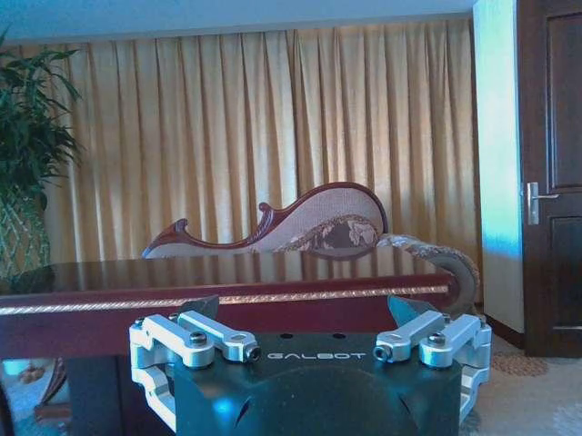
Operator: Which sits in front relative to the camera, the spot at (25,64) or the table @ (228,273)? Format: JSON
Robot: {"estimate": "table @ (228,273)"}
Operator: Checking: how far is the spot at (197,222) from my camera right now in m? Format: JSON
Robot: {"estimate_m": 2.93}
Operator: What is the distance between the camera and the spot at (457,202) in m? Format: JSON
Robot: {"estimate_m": 2.94}
